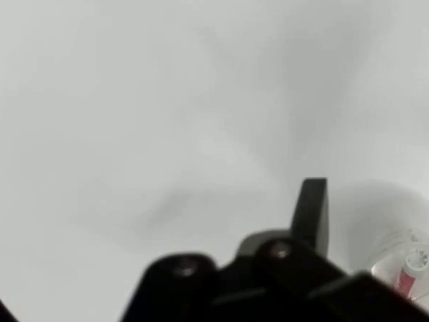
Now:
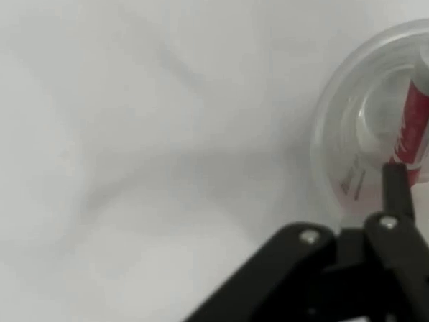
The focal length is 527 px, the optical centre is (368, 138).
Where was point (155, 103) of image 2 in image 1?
hidden
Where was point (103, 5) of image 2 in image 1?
[211, 203]
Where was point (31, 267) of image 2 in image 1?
out of view
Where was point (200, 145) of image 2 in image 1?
hidden
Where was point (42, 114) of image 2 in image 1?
hidden
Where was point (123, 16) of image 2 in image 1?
[223, 209]
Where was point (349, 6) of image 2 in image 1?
[360, 194]
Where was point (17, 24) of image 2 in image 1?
[158, 218]
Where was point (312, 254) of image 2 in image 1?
on the gripper
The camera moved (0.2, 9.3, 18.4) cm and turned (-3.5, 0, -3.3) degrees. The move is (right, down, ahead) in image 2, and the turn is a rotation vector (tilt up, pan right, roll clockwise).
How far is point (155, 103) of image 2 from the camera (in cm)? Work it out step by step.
Same point in image 1: hidden, so can't triangulate
Depth: about 29.2 cm
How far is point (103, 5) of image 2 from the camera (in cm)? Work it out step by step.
Same point in image 1: (211, 203)
Lens distortion: small
With the camera's turn undone = (211, 203) rotated by (3.5, 0, 3.3) degrees = (209, 161)
Disparity in y = 161 - 5 = 156 px
Pixels from centre = 161 - 138 = 23 px
Depth = (focal length * move down - pixels from centre * move ahead) / disparity = (527 * 9.3 - 23 * 18.4) / 156 = (4901.1 - 423.2) / 156 = 4477.9 / 156 = 28.7 cm
